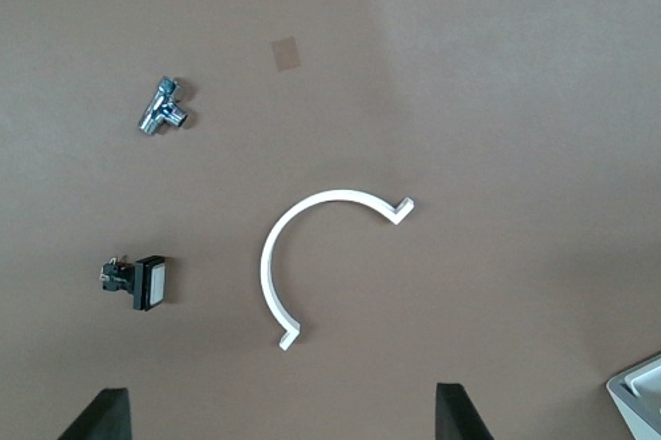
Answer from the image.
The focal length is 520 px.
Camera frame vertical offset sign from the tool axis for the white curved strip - Up
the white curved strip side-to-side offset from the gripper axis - Right 0.083m
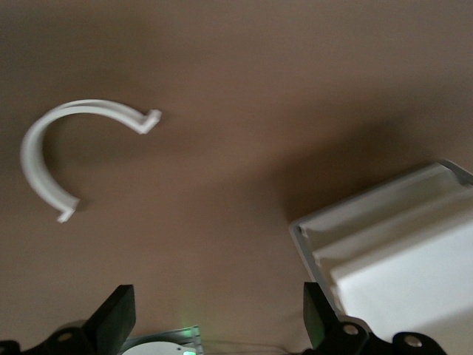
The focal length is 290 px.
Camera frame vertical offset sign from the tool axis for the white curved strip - Up
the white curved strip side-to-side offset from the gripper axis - Left 0.234m
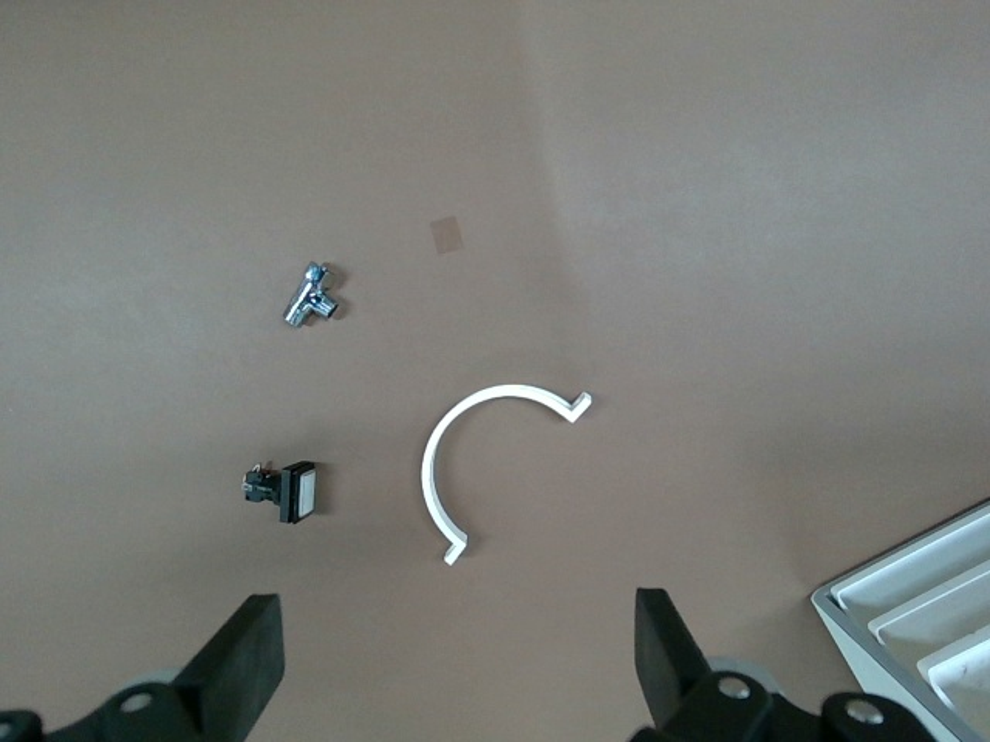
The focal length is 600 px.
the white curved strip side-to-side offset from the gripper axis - Right 0.070m
